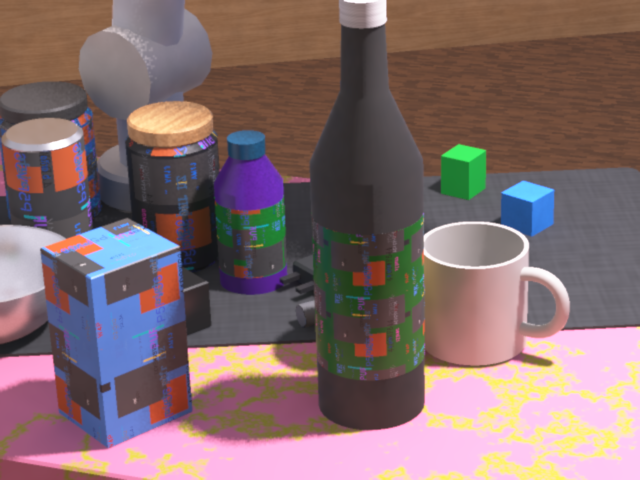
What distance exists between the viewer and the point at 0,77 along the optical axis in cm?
428.1

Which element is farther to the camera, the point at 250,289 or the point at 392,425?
the point at 250,289

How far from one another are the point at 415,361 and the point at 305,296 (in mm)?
206

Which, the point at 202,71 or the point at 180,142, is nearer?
the point at 180,142

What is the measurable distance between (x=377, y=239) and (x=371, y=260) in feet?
0.05

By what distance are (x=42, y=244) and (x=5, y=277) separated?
0.137 ft

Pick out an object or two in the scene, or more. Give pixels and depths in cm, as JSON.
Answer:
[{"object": "block", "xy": [463, 172], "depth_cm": 149.6}, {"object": "can", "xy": [47, 176], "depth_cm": 134.0}]

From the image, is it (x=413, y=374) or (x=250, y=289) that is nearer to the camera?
(x=413, y=374)

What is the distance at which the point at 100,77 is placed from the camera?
4.812 feet

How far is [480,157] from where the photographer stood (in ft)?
4.94

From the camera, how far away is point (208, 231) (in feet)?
4.52

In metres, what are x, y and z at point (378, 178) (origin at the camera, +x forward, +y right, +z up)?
(1.086, 0.038, 0.040)

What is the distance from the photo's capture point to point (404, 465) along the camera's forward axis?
1.12 meters

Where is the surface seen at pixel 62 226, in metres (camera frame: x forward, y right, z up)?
(1.362, -0.209, 0.011)

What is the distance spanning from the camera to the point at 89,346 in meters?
1.13

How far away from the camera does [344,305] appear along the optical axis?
1128 mm

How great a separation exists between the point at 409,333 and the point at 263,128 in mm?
2846

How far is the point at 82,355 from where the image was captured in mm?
1141
